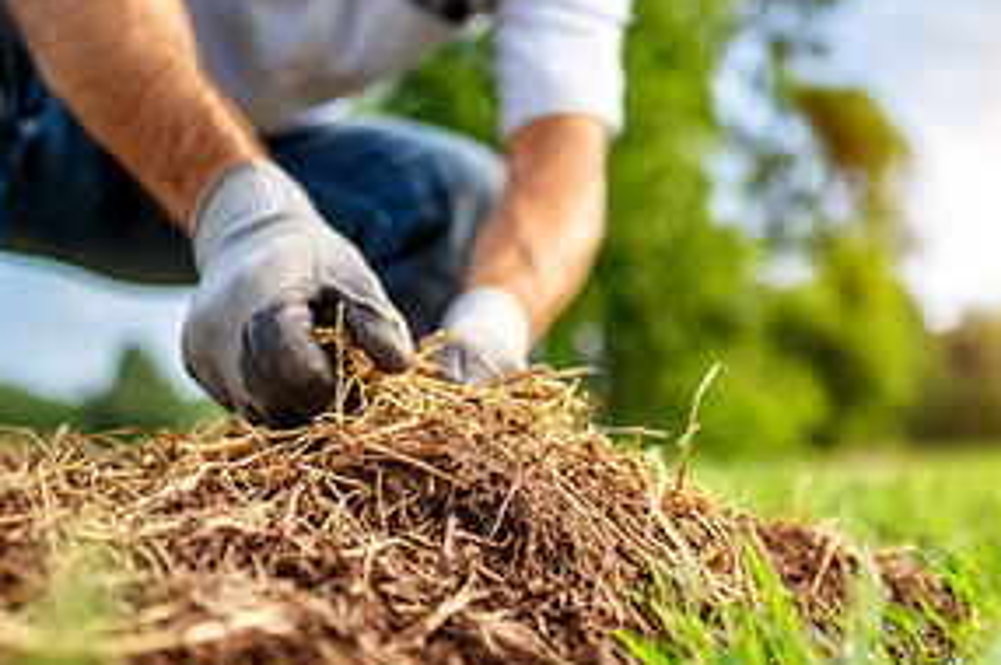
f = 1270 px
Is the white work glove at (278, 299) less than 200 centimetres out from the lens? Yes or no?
Yes.
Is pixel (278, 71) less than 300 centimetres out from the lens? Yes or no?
Yes.
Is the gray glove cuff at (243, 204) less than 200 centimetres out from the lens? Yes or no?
Yes.
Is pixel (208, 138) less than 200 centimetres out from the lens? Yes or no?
Yes.
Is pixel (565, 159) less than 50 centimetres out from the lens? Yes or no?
No.
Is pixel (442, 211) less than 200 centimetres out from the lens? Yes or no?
Yes.
